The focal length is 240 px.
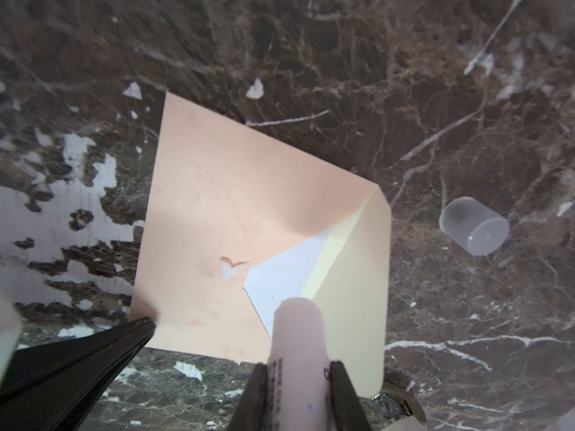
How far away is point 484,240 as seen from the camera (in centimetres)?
13.3

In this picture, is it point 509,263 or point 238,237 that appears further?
point 509,263

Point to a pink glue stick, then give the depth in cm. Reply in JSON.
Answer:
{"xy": [298, 336], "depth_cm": 9.0}

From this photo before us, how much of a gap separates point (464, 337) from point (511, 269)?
0.074 metres

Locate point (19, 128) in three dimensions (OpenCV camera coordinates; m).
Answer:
(-0.116, -0.036, 0.109)

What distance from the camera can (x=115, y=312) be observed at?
0.160 meters

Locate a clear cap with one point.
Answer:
[475, 225]

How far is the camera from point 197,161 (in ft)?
0.399

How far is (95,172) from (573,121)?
0.849 ft

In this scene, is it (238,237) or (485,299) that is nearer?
(238,237)

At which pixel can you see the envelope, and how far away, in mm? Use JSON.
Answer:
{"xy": [214, 205], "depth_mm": 132}

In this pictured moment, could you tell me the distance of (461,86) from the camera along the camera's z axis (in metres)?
0.119

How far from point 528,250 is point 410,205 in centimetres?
11.2

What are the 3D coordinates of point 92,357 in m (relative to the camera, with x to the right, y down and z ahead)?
(-0.098, 0.067, 0.125)

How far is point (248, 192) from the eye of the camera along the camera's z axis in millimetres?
131

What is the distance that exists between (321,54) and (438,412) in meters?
0.370

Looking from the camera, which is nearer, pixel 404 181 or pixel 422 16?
pixel 422 16

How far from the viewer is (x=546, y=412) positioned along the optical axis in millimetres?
313

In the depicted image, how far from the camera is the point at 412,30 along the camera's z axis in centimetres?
10.6

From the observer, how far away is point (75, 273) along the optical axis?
14.4cm

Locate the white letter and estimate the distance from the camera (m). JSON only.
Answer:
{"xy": [280, 276], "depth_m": 0.157}
